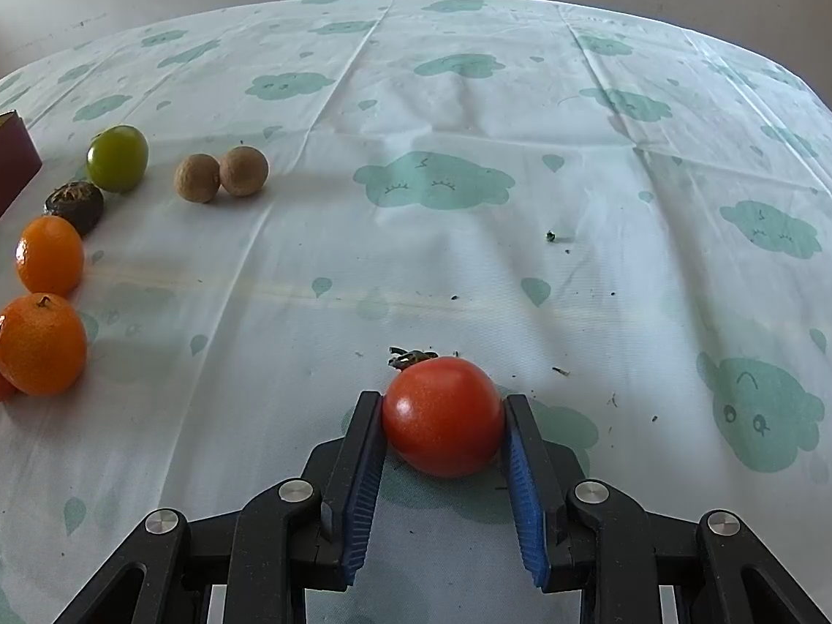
**In the image, going from the red tomato @ (444,409) to the green fruit @ (118,151), is the direction up or down?**
up

**To get to the red tomato @ (444,409), must the green fruit @ (118,151) move right or left in the picture?**
right

**Hey, can you tell me if the red tomato @ (444,409) is narrower than 50 millimeters? Write 1 for yes and 0 for no.**
1

**quick depth q: does the red tomato @ (444,409) need to go farther from the cam or closer to the cam to get to the green fruit @ (118,151)?**
farther

